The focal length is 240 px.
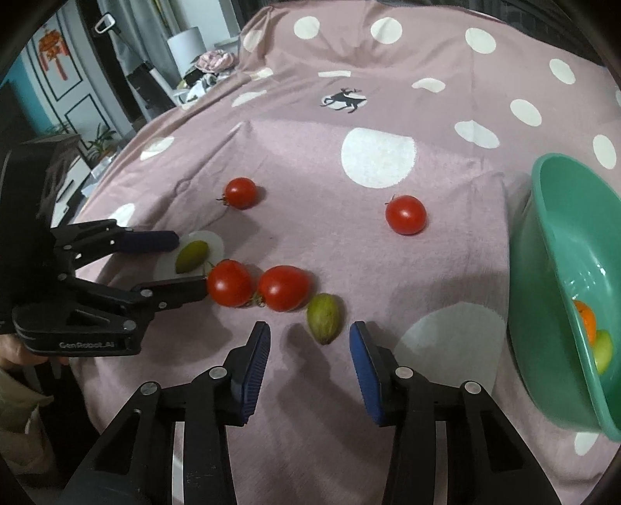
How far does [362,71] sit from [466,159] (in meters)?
0.393

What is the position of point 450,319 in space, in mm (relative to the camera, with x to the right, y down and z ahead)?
(75, 28, 108)

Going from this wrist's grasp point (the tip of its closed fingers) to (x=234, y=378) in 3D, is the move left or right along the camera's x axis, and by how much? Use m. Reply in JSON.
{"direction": "left", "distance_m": 0.026}

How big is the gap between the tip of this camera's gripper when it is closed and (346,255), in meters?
0.061

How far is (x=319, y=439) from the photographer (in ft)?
0.316

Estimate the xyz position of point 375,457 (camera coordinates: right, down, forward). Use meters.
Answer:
(0.031, 0.088, 0.082)

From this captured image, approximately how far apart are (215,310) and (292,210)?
101mm

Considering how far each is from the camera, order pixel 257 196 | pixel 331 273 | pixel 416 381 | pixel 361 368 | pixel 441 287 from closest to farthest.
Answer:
pixel 416 381
pixel 361 368
pixel 441 287
pixel 331 273
pixel 257 196

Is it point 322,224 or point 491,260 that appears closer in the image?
point 491,260

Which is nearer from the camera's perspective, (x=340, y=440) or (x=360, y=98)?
(x=340, y=440)

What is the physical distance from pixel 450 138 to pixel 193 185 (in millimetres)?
293

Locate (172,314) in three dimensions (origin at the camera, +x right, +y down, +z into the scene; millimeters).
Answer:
(-103, 37, 157)

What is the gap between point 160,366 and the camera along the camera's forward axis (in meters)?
0.132

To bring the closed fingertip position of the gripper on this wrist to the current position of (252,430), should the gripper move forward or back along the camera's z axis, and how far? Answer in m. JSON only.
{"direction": "back", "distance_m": 0.025}

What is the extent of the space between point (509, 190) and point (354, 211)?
13.6cm

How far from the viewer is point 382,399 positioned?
0.068 meters

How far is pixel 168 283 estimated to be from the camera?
13.0 cm

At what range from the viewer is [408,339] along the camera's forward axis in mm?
116

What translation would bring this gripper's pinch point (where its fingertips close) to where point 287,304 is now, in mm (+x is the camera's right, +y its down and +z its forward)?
(-13, -14, 6)

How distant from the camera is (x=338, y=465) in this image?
0.275 ft

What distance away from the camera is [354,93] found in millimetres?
311

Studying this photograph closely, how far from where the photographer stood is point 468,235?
13.2 cm

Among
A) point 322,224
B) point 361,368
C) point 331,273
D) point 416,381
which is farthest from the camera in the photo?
point 322,224

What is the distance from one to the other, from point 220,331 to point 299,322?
0.054m

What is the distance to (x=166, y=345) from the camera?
14.3cm

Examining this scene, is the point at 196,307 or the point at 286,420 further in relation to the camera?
the point at 196,307

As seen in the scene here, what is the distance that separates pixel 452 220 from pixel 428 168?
57mm
